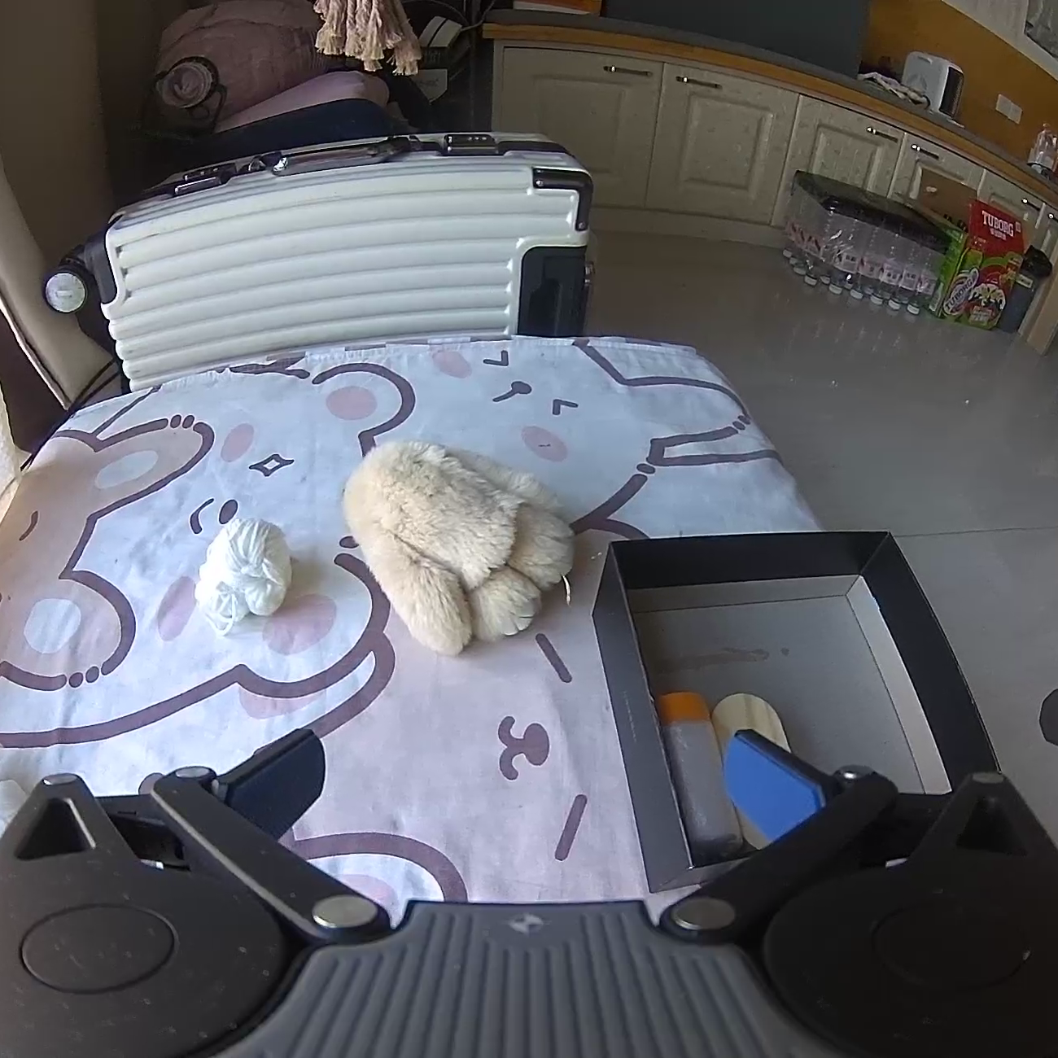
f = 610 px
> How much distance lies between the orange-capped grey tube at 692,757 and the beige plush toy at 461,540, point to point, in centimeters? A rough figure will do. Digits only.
17
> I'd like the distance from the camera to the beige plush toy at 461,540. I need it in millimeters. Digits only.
340
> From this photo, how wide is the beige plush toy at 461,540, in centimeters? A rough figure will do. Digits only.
11
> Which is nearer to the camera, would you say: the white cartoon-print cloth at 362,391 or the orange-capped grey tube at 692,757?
orange-capped grey tube
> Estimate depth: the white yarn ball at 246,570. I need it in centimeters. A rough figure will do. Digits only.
34
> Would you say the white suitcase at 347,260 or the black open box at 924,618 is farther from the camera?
white suitcase
